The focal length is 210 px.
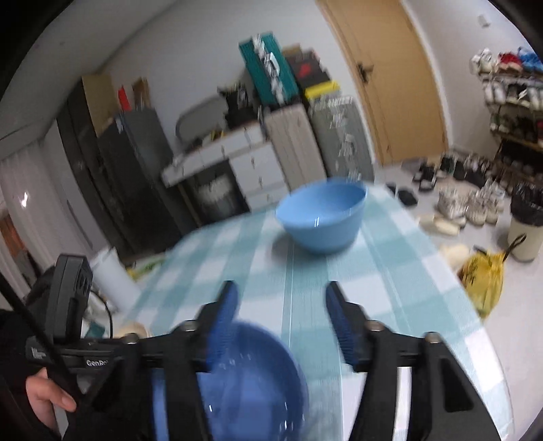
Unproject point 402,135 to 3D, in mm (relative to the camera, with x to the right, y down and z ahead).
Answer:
(1188, -979, 1619)

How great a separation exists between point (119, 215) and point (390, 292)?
2462 millimetres

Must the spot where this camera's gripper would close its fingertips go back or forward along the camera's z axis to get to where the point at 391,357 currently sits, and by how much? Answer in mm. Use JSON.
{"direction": "back", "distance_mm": 74}

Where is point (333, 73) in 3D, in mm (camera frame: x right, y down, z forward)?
(465, -1433, 1398)

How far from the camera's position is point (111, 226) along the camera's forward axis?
6.158ft

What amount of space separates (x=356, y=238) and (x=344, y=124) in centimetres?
117.3

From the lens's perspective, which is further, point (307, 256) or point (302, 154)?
point (302, 154)

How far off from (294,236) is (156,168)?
1.828m

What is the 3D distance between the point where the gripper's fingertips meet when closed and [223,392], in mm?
153

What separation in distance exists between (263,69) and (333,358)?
5.207 feet

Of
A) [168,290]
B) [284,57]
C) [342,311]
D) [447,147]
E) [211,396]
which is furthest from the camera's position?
[447,147]

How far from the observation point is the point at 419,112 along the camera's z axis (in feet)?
4.769

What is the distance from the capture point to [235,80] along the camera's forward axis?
58.35 inches

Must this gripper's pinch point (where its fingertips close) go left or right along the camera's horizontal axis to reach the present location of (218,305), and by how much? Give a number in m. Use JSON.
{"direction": "left", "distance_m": 0.030}

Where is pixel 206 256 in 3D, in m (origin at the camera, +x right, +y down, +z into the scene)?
(-0.197, 0.057, 0.526)

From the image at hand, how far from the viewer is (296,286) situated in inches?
12.98

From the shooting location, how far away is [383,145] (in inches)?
67.15

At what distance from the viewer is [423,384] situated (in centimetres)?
4.6

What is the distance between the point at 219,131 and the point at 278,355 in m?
1.576

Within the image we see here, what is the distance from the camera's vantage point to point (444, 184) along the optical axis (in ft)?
3.845

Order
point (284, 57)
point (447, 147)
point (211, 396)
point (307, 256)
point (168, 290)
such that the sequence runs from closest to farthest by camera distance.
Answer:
1. point (211, 396)
2. point (307, 256)
3. point (168, 290)
4. point (284, 57)
5. point (447, 147)

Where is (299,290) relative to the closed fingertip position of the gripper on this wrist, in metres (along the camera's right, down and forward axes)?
(0.028, 0.051, 0.189)

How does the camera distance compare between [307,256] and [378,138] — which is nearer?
[307,256]

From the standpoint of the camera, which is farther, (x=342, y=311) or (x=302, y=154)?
(x=302, y=154)

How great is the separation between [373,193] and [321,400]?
1.556ft

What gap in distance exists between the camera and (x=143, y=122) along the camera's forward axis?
144.6 cm

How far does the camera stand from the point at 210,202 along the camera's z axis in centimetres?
163.6
